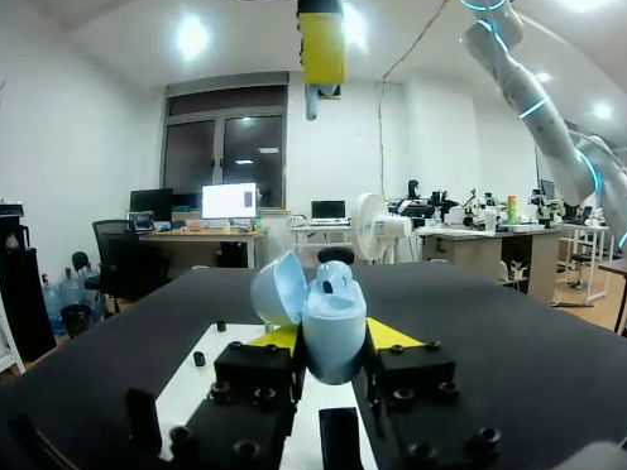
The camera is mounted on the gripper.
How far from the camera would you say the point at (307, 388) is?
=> 19.3 cm
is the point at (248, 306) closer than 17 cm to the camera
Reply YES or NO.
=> NO
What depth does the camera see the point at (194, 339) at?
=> 28.2 cm
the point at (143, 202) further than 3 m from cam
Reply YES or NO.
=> NO
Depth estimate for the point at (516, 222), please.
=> 133.5 cm
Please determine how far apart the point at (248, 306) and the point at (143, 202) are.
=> 254.1 cm
